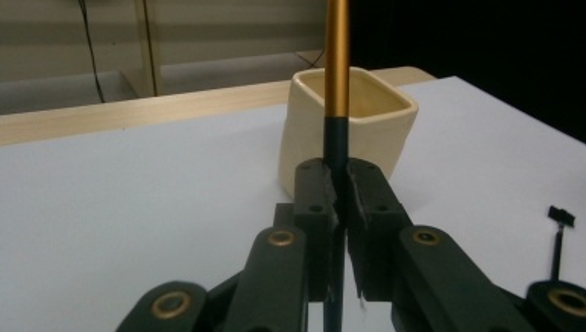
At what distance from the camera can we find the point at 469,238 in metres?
0.300

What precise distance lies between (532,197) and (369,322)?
272 millimetres

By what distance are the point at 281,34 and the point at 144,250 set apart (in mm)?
1568

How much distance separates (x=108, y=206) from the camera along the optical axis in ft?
0.884

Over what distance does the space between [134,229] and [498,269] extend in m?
0.304

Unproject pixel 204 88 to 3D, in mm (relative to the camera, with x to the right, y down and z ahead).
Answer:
(-462, -404, 1724)

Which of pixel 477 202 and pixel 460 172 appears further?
pixel 460 172

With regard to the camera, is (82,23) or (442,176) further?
(82,23)

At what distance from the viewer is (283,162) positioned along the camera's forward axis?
11.56 inches

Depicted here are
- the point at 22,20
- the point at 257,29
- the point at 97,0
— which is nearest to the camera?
the point at 22,20

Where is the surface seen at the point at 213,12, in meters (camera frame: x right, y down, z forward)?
(-0.334, -0.645, 1.383)

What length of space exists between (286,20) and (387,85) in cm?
148.4

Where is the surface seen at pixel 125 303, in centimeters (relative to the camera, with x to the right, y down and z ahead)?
(-10.7, 8.8, 21.2)

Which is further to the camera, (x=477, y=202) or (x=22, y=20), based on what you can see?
(x=22, y=20)

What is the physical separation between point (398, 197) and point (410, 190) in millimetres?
22

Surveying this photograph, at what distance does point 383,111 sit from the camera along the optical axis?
0.278 meters

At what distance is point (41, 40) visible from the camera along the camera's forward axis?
1092 millimetres

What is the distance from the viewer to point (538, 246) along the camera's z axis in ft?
1.003

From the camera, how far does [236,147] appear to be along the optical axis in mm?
354

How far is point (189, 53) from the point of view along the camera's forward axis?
1.426 m

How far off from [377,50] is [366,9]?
0.206 meters

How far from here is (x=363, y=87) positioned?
290 millimetres

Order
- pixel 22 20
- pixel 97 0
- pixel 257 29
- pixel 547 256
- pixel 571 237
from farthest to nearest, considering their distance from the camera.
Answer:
pixel 257 29, pixel 97 0, pixel 22 20, pixel 571 237, pixel 547 256
